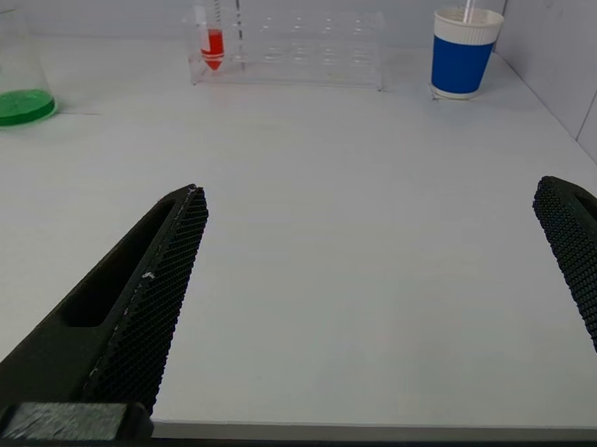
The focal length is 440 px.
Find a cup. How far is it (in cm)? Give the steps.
Pixel: (465, 39)
Endpoints: (464, 98), (468, 21)
Apparent span = sqrt((468 - 464)^2 + (98 - 21)^2) = 77 px
True span: about 8.8 cm
Distance from the camera = focal length * true span / apparent span = 440 * 8.8 / 77 = 50.3 cm
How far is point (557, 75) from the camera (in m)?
0.493
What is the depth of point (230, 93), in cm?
50.9
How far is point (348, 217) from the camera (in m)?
0.337
